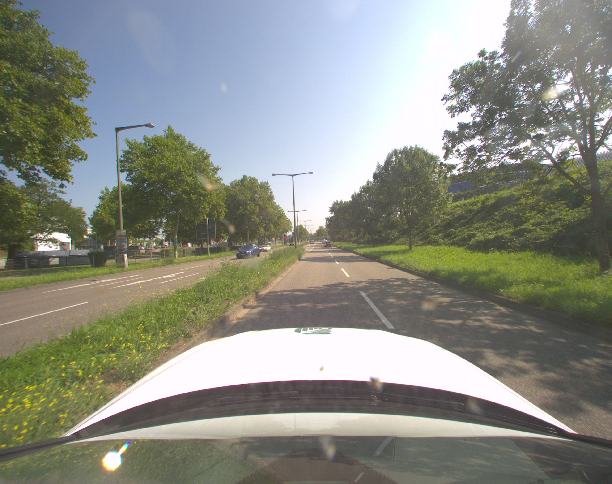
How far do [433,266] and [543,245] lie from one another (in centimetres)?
650

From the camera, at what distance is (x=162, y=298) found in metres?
4.96

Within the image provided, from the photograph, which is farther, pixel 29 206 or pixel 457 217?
pixel 457 217

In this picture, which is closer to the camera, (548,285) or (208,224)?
(548,285)

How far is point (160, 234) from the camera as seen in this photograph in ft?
154

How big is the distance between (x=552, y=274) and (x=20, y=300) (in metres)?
17.4

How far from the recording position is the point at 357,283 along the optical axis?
319 inches

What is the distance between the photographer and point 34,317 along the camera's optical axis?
16.9 feet

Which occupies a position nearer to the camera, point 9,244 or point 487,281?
point 487,281

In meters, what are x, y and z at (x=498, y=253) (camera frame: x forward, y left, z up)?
(12.05, -9.90, -0.67)

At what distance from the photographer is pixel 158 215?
78.6ft

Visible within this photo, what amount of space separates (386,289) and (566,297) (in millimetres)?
3802

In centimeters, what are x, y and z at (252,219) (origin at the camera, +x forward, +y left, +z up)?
(4310, 1095, 390)

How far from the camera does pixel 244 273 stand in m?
7.80

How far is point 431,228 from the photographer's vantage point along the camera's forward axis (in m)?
26.0

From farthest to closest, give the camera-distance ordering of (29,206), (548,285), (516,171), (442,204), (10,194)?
(442,204), (29,206), (10,194), (516,171), (548,285)

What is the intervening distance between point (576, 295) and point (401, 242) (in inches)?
1030

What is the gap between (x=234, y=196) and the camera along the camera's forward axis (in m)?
43.0

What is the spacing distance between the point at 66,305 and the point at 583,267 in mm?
15822

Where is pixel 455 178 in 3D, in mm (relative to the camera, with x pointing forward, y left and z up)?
(10124, -6406, 2711)

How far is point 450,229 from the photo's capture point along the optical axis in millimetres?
23691

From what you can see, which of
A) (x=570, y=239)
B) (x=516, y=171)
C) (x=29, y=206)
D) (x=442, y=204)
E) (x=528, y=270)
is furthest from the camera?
(x=442, y=204)

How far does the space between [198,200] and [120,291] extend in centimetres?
1521
